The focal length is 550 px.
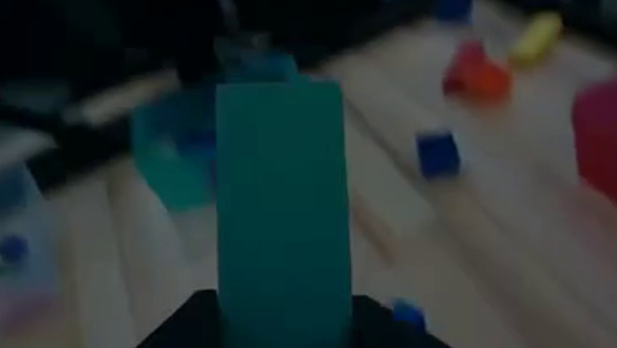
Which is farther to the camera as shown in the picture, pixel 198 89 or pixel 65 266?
pixel 198 89

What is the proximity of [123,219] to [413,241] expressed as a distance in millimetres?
300

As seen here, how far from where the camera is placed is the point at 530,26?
66.5 centimetres

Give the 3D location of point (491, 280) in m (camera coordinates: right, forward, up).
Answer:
(0.130, 0.412, -0.077)

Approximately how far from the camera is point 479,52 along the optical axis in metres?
0.630

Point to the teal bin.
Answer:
(179, 142)

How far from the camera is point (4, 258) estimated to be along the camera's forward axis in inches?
21.38

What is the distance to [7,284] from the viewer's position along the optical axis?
17.92 inches

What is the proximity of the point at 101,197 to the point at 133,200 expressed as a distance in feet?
0.162

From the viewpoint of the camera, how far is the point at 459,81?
0.592m

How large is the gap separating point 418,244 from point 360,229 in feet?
0.170

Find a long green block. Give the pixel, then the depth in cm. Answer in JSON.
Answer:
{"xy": [280, 268], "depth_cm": 9.4}

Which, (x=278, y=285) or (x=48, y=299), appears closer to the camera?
(x=278, y=285)

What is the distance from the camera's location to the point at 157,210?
0.565 m

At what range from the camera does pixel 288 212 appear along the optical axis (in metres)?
0.097

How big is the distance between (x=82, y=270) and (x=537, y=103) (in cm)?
46.6

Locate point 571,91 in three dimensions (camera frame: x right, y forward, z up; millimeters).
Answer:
(243, 560, 75)

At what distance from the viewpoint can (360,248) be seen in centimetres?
46.4

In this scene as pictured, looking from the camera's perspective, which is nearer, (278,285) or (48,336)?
(278,285)
